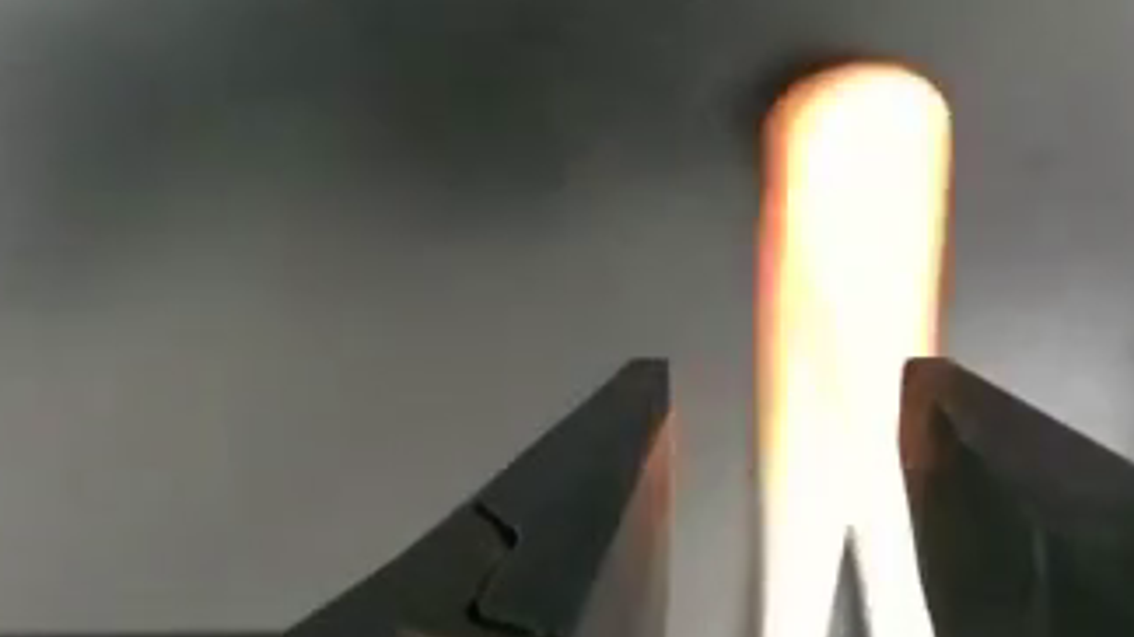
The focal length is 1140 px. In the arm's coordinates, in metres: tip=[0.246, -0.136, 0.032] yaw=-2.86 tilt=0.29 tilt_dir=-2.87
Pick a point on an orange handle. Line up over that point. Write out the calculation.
Orange handle: pixel (848, 414)
Going straight down, the gripper lands at: (677, 262)
Error right in the picture ≈ 0.020 m
Error up in the picture ≈ -0.020 m
Picture right, in the arm's axes = (cos(yaw), sin(yaw)) = (cos(-2.86), sin(-2.86)) = (-0.961, -0.278)
Picture up, in the arm's axes = (-sin(yaw), cos(yaw)) = (0.278, -0.961)
Move = error right × picture right + error up × picture up = 0.020 × (-0.961, -0.278) + (-0.020) × (0.278, -0.961) = (-0.025, 0.014) m
Goal = tip + move = (0.246, -0.136) + (-0.025, 0.014) = (0.221, -0.122) m
Length of the move = √((-0.025)² + 0.014²) = 0.029 m
Lined up before the move (within 0.02 m)? 0.029 ≥ 0.02, so no
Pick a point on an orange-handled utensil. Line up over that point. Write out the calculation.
Orange-handled utensil: pixel (852, 239)
Going straight down, the gripper lands at: (677, 262)
Error right in the picture ≈ 0.019 m
Error up in the picture ≈ 0.005 m
Picture right, in the arm's axes = (cos(yaw), sin(yaw)) = (cos(-2.86), sin(-2.86)) = (-0.961, -0.278)
Picture up, in the arm's axes = (-sin(yaw), cos(yaw)) = (0.278, -0.961)
Move = error right × picture right + error up × picture up = 0.019 × (-0.961, -0.278) + 0.005 × (0.278, -0.961) = (-0.017, -0.010) m
Goal = tip + move = (0.246, -0.136) + (-0.017, -0.010) = (0.229, -0.146) m
Length of the move = √((-0.017)² + (-0.010)²) = 0.01972 m
Lined up before the move (within 0.02 m)? 0.01972 < 0.02, so yes
